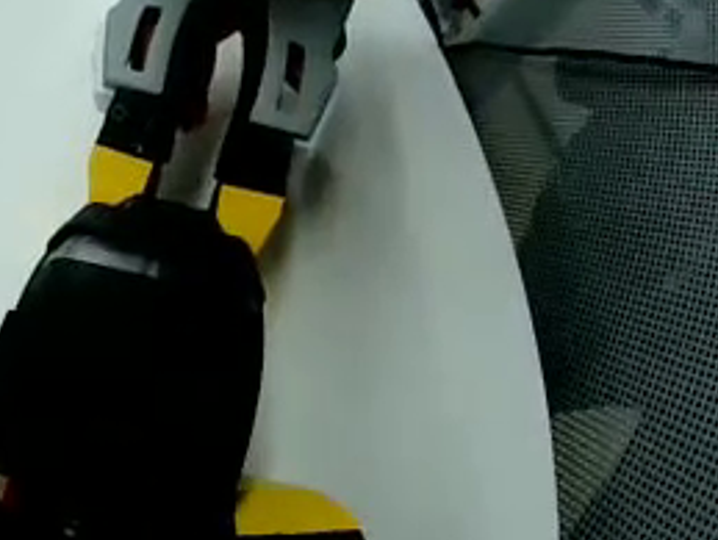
Question: I need the actual distance from the point at x=456, y=109 to the point at x=494, y=452, not the on-screen one. Report lengths in mm. Format: JSON
Answer: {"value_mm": 207}

Question: For this image, determine the depth of the point at x=334, y=400. Report lengths in mm. Format: JSON
Answer: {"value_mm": 190}

Question: How far does the camera sit from the point at x=281, y=192? Report lengths in mm. Format: JSON
Answer: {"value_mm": 204}

Question: What's the z-distance of the point at x=456, y=109 from the camera? Report lengths in mm. Format: JSON
Answer: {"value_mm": 340}

